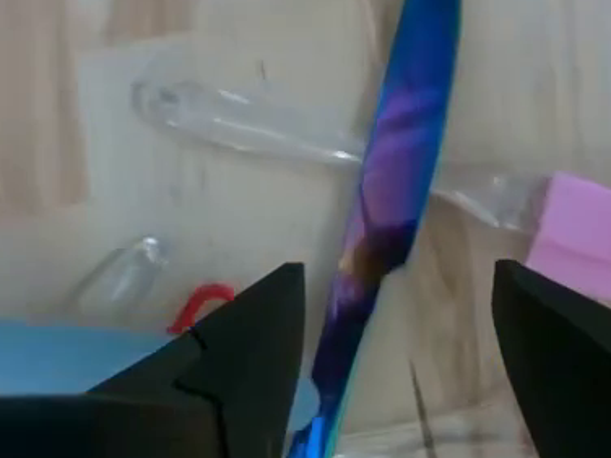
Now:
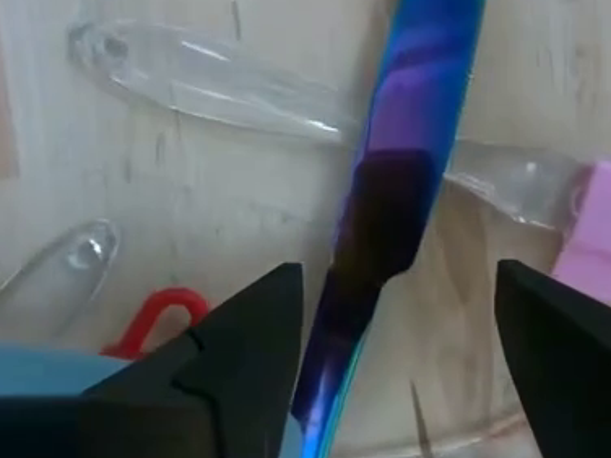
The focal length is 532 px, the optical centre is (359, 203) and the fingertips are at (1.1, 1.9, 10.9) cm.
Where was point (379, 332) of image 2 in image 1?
[381, 320]
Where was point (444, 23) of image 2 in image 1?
[427, 74]
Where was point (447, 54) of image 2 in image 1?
[430, 98]
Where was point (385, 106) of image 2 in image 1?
[382, 138]
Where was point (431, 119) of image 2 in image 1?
[418, 147]
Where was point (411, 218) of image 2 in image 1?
[404, 225]
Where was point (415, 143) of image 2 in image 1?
[405, 166]
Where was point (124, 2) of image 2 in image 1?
[176, 63]
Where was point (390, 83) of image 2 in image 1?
[385, 121]
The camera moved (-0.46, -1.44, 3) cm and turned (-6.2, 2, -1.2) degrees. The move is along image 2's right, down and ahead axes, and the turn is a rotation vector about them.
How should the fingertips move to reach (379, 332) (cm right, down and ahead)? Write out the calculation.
Match in image 1: (381, 320)
Lens distortion: small
Without the rotation = (381, 320) rotated by (6.2, -2, 1.2) degrees = (360, 261)
Shift in y = 261 - 332 = -71 px
Pixels from centre = 261 - 203 = 58 px
Depth = (focal length * move down - pixels from centre * move ahead) / shift = (532 * (-1.44) - 58 * 3) / (-71) = (-766.08 - 174) / (-71) = -940.08 / (-71) = 13.2 cm
Right of the camera = (x - centre x) * depth / focal length = (379 - 359) * 13.2 / 532 = 0.5 cm
Down from the camera = (y - centre y) * depth / focal length = (332 - 203) * 13.2 / 532 = 3.2 cm
Offset = (right, down, depth) - fingertips = (0.5, 3.2, 13.2) - (1.1, 1.9, 10.9) = (-0.6, 1.3, 2.3) cm
Between the fingers? no
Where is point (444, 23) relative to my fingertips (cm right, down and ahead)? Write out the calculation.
Match in image 1: (427, 74)
Lens distortion: small
Without the rotation = (427, 74) rotated by (6.2, -2, 1.2) degrees = (413, 13)
Shift in x = 413 - 444 = -31 px
Pixels from centre = 413 - 359 = 54 px
Depth = (focal length * move right - pixels from centre * move ahead) / shift = (532 * (-0.46) - 54 * 3) / (-31) = (-244.72 - 162) / (-31) = -406.72 / (-31) = 13.1 cm
Right of the camera = (x - centre x) * depth / focal length = (444 - 359) * 13.1 / 532 = 2.1 cm
Down from the camera = (y - centre y) * depth / focal length = (23 - 203) * 13.1 / 532 = -4.4 cm
Offset = (right, down, depth) - fingertips = (2.1, -4.4, 13.1) - (1.1, 1.9, 10.9) = (1.0, -6.3, 2.2) cm
Between the fingers? no
